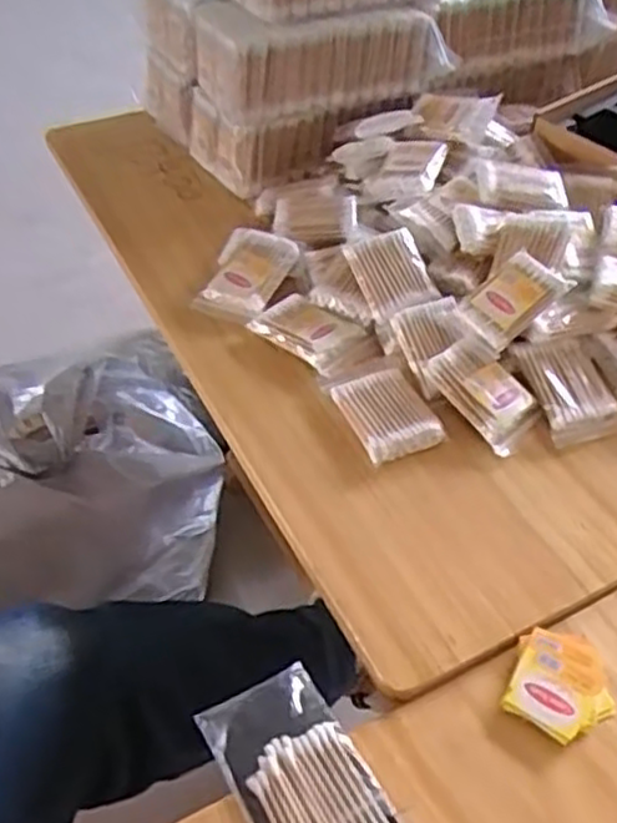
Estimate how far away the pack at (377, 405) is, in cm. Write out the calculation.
Endpoints: (357, 367), (413, 454)
Actual size ~ 7.4 cm
Size in the image = sqrt((413 - 357)**2 + (454 - 367)**2) = 103 px
Focal length ~ 840 px
Distance = focal length * actual size / size in the image = 840 * 7.4 / 103 = 60.3 cm
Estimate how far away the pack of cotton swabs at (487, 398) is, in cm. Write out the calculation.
Endpoints: (430, 358), (513, 450)
Actual size ~ 8.9 cm
Size in the image = sqrt((513 - 430)**2 + (450 - 358)**2) = 124 px
Distance = focal length * actual size / size in the image = 840 * 8.9 / 124 = 60.3 cm
